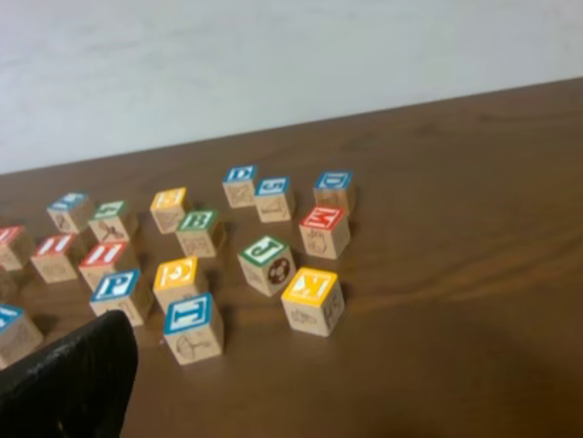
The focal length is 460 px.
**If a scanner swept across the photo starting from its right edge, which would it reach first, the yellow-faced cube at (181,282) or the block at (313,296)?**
the block

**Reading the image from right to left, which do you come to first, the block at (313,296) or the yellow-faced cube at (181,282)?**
the block

